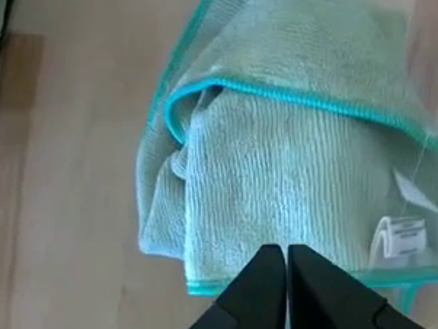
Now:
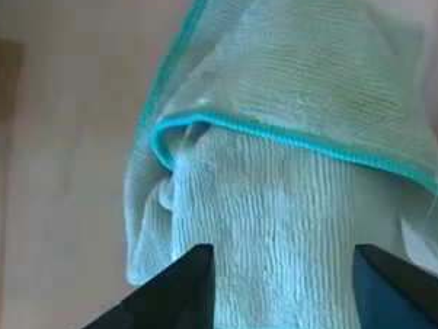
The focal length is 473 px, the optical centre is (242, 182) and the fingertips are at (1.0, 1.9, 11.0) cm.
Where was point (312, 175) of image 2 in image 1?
[314, 128]
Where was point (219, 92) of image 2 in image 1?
[230, 59]
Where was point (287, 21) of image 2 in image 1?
out of view
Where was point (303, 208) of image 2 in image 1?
[307, 158]
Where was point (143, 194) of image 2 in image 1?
[154, 168]
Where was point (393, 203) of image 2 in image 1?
[386, 153]
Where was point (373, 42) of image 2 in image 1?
[362, 15]
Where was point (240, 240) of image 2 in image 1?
[250, 192]
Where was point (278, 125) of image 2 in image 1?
[283, 85]
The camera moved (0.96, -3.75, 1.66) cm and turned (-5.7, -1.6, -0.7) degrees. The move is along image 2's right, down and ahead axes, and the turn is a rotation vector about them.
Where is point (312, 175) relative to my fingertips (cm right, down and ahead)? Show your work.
In image 1: (314, 128)
Lens distortion: small
Corrected for the turn = (314, 128) rotated by (5.7, 1.6, 0.7) degrees = (330, 80)
Shift in y = 80 - 175 = -95 px
Pixels from centre = 80 - 182 = -102 px
Depth = (focal length * move down - pixels from centre * move ahead) / shift = (473 * (-3.75) - (-102) * 1.66) / (-95) = (-1773.75 - (-169.32)) / (-95) = -1604.43 / (-95) = 16.9 cm
Right of the camera = (x - centre x) * depth / focal length = (312 - 242) * 16.9 / 473 = 2.5 cm
Down from the camera = (y - centre y) * depth / focal length = (175 - 182) * 16.9 / 473 = -0.3 cm
From the fingertips = (right, down, depth) - fingertips = (2.5, -0.3, 16.9) - (1.0, 1.9, 11.0) = (1.5, -2.2, 5.9) cm
If I closed now, would that point be between the fingertips? no
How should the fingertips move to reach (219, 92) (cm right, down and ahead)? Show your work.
In image 1: (230, 59)
Lens distortion: small
Corrected for the turn = (230, 59) rotated by (5.7, 1.6, 0.7) degrees = (245, 7)
Shift in y = 7 - 92 = -85 px
Pixels from centre = 7 - 182 = -175 px
Depth = (focal length * move down - pixels from centre * move ahead) / shift = (473 * (-3.75) - (-175) * 1.66) / (-85) = (-1773.75 - (-290.5)) / (-85) = -1483.25 / (-85) = 17.4 cm
Right of the camera = (x - centre x) * depth / focal length = (219 - 242) * 17.4 / 473 = -0.8 cm
Down from the camera = (y - centre y) * depth / focal length = (92 - 182) * 17.4 / 473 = -3.3 cm
From the fingertips = (right, down, depth) - fingertips = (-0.8, -3.3, 17.4) - (1.0, 1.9, 11.0) = (-1.8, -5.2, 6.4) cm
If I closed now, would that point be between the fingertips? no
